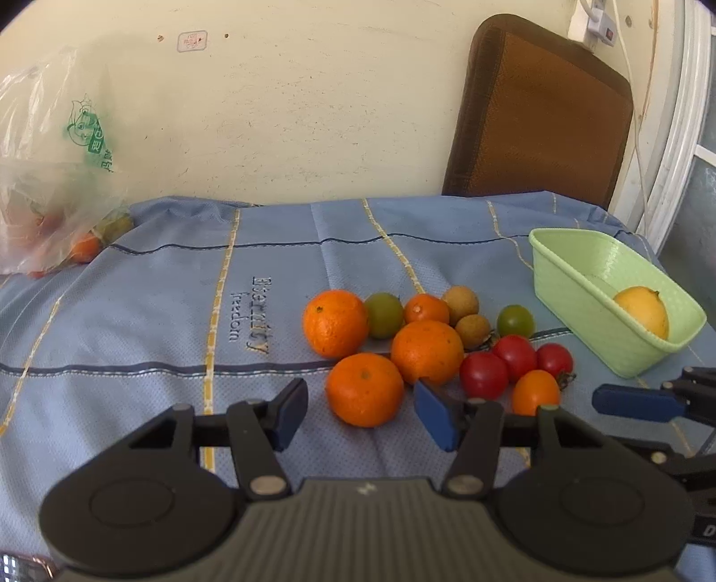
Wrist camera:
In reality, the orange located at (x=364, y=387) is 37 mm wide.
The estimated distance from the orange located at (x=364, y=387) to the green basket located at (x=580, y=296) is 185 mm.
